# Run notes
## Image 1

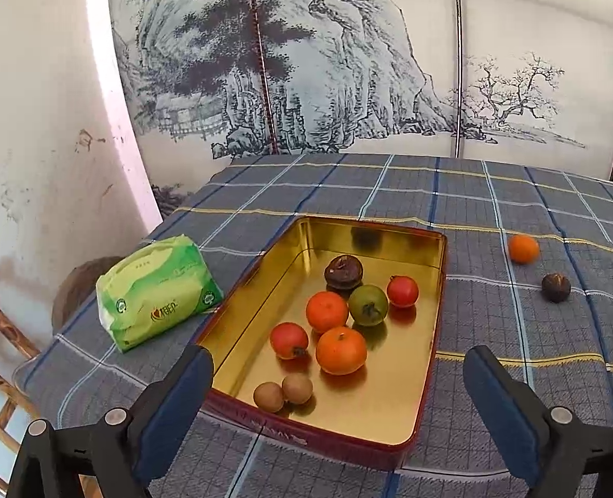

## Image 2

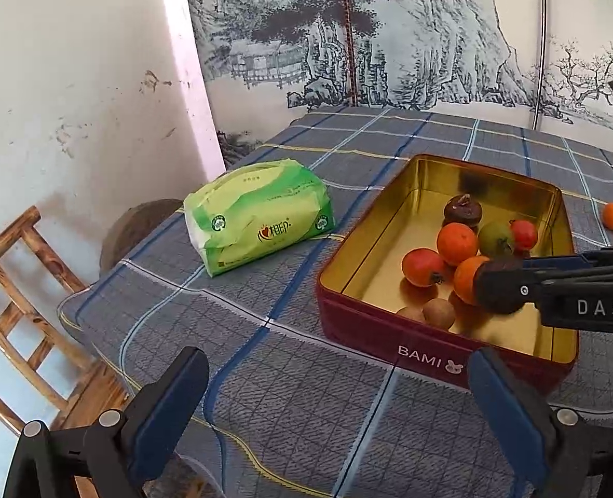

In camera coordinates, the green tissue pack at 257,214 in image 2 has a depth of twenty-nine centimetres.
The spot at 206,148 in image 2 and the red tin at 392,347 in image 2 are one hundred eight centimetres apart.
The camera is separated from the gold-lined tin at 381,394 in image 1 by twenty-three centimetres.
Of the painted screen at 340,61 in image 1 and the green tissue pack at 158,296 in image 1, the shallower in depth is the green tissue pack.
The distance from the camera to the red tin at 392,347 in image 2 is nineteen centimetres.
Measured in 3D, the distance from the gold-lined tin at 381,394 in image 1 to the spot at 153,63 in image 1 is one hundred centimetres.
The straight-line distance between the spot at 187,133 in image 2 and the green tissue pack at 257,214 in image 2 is ninety-one centimetres.
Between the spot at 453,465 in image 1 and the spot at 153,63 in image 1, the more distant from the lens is the spot at 153,63 in image 1.
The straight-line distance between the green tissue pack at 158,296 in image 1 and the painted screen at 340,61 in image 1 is sixty-eight centimetres.
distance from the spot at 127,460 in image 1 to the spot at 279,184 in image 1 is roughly fifty-eight centimetres
